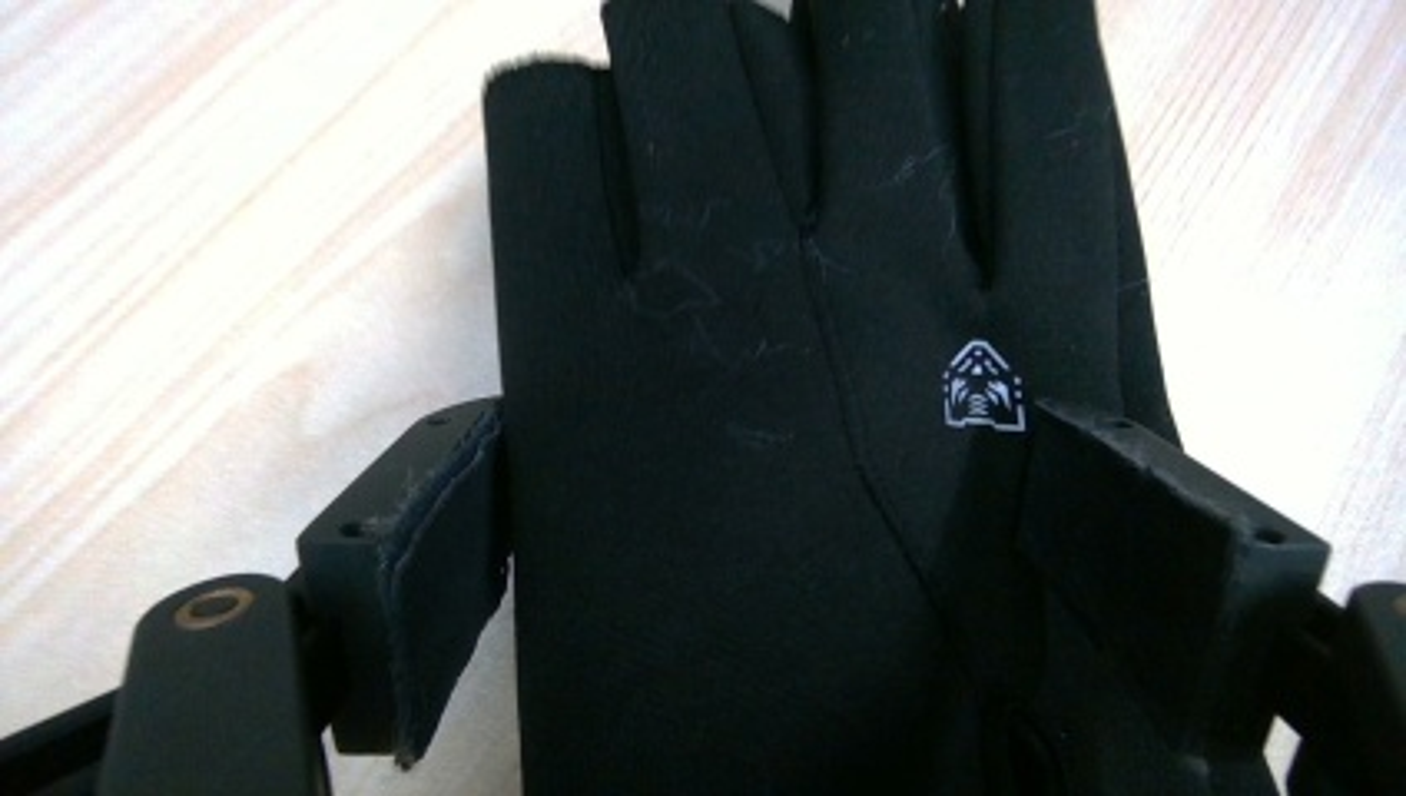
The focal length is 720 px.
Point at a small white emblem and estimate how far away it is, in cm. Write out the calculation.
Position in the image: (983, 389)
Edges: (943, 384), (1022, 384)
Apparent span = 1022 - 943 = 79 px
True span ≈ 1.1 cm
Depth = focal length × true span / apparent span = 720 × 1.1 / 79 = 10.0 cm
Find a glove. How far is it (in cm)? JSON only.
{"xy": [817, 257], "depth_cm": 10.2}
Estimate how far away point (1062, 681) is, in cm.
9.1
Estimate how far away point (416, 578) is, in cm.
6.8
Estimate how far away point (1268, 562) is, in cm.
6.3
